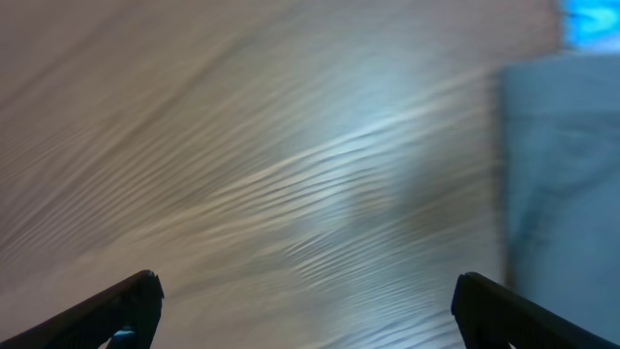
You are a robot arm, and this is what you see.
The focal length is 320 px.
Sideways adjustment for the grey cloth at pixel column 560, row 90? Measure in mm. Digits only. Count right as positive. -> +170
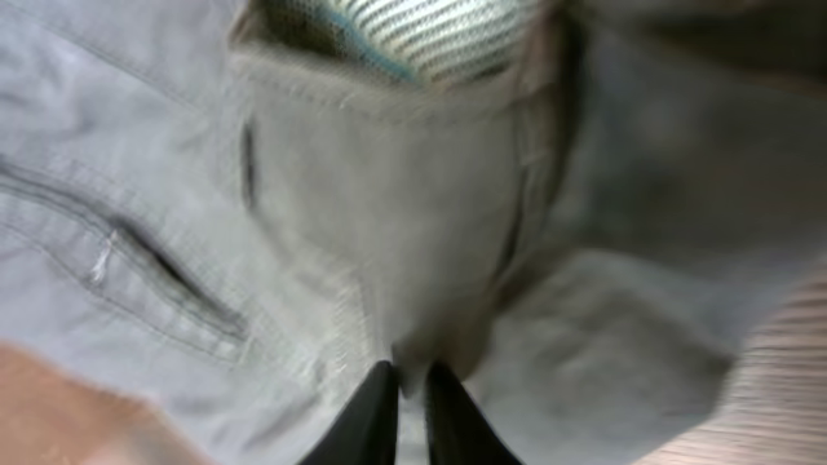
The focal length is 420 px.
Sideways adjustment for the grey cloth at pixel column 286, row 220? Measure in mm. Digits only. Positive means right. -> -41
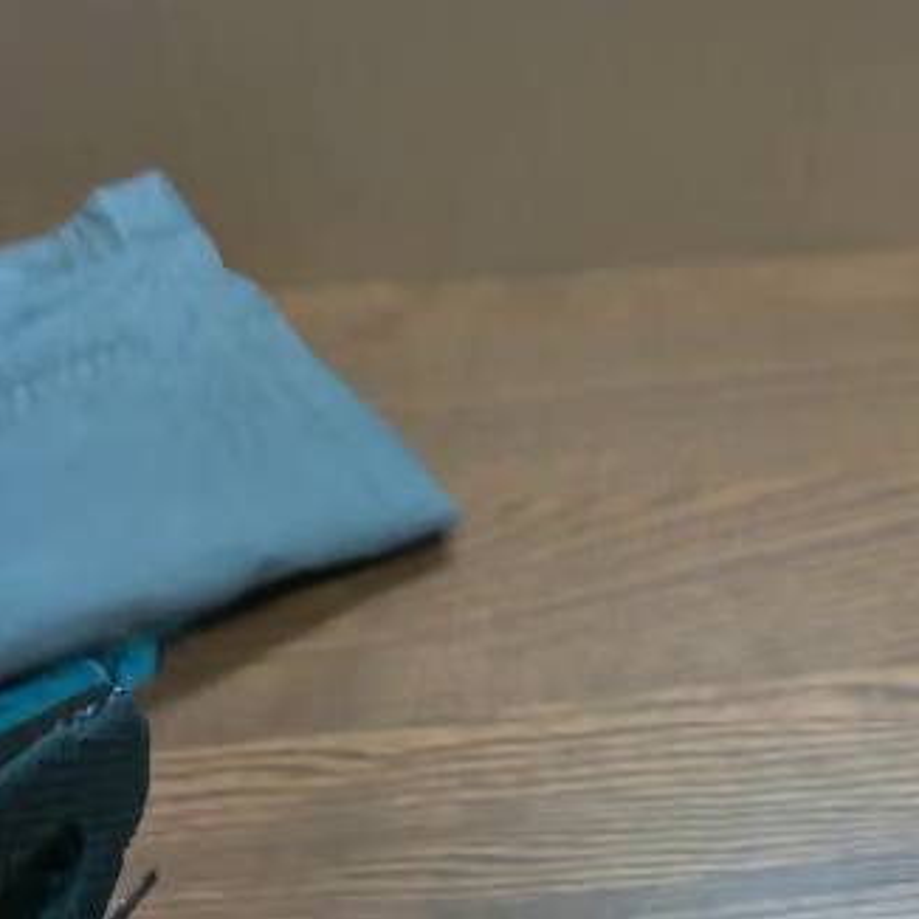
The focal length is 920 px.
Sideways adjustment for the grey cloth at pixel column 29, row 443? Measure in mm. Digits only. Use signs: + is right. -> -216
